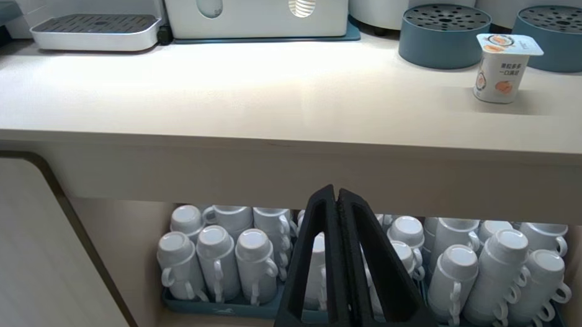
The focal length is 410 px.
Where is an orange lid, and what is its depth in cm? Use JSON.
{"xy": [512, 44], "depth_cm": 44.8}
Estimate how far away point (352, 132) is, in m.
0.429
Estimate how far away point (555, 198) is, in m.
0.439
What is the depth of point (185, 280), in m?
0.772
